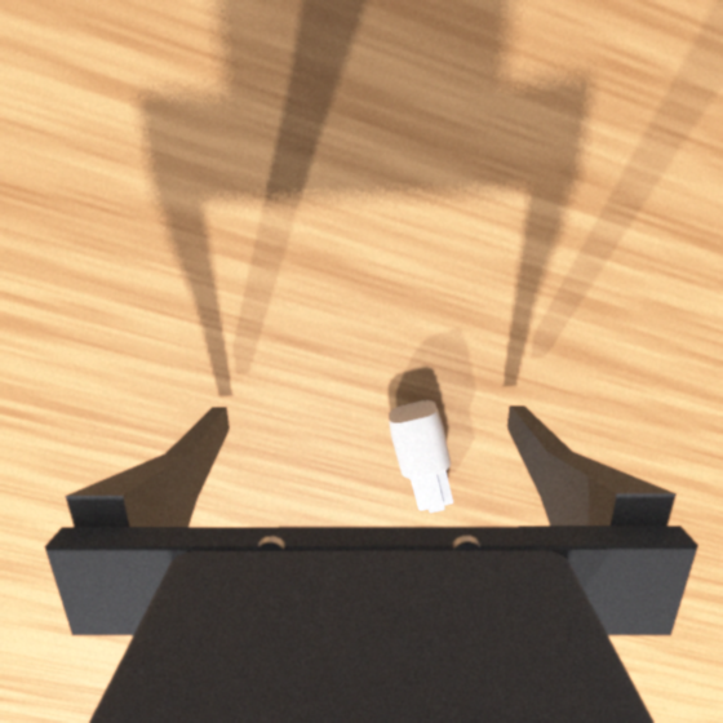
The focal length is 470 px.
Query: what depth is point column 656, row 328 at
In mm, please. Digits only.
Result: 150
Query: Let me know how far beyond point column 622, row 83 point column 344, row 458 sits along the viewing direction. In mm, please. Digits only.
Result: 41
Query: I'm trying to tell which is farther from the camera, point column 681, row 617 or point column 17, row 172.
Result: point column 681, row 617
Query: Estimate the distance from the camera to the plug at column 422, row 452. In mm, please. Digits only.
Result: 151
